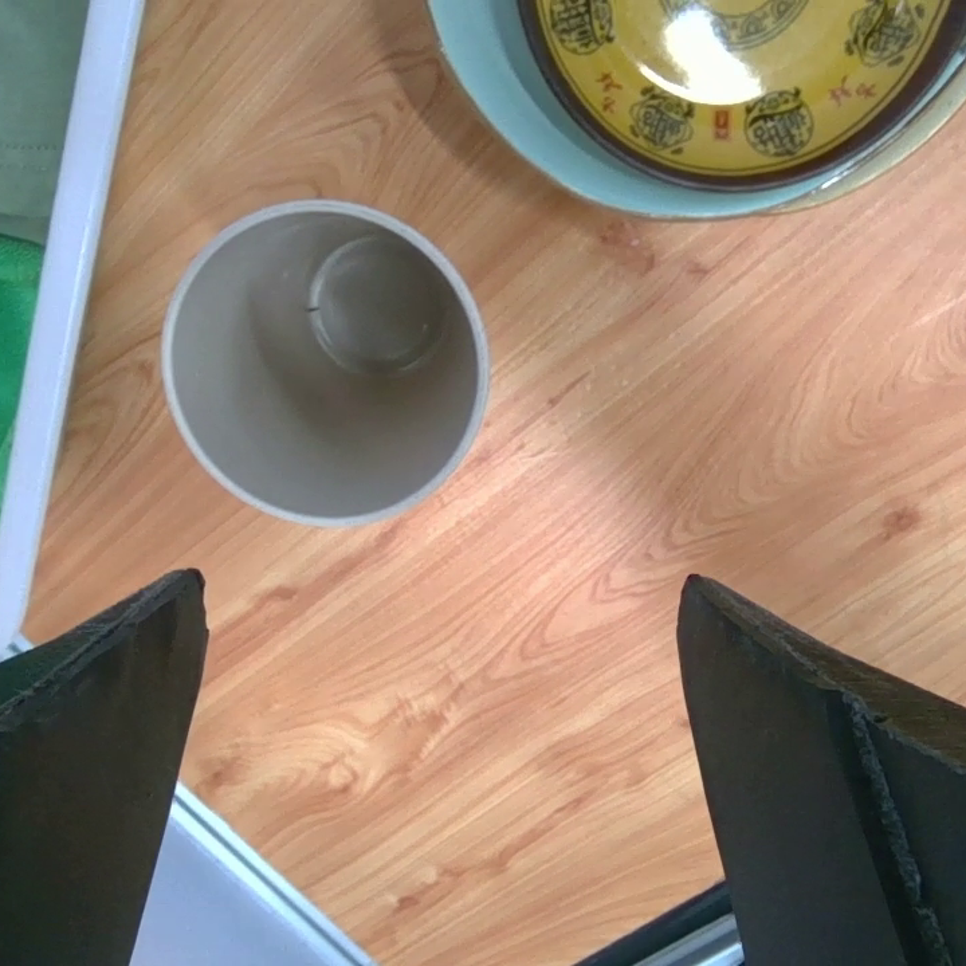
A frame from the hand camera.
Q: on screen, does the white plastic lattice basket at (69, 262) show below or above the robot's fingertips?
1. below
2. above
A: 2.
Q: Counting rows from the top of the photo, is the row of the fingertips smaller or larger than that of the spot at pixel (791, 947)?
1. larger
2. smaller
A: 2.
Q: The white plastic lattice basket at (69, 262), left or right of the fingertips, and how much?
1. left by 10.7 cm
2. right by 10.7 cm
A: 1.
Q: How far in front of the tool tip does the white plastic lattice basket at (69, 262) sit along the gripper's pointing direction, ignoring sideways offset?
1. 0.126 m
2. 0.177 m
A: 1.
